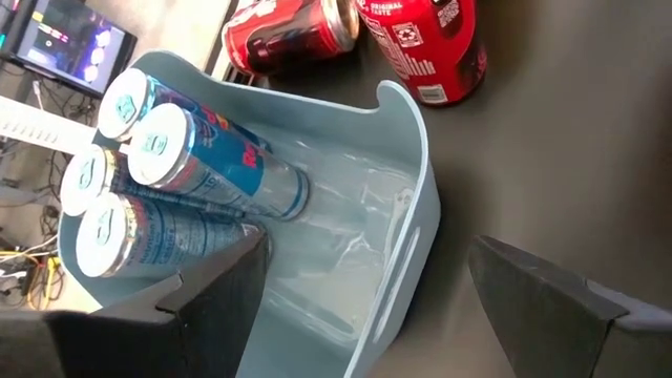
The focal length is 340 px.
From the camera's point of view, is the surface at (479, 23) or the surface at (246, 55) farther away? The surface at (246, 55) is further.
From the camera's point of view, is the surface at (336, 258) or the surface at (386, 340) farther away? The surface at (336, 258) is further.
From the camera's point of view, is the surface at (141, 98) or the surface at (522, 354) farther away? The surface at (141, 98) is further.
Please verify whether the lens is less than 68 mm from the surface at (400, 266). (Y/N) N
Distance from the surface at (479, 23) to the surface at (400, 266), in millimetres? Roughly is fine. Estimated: 223 mm.
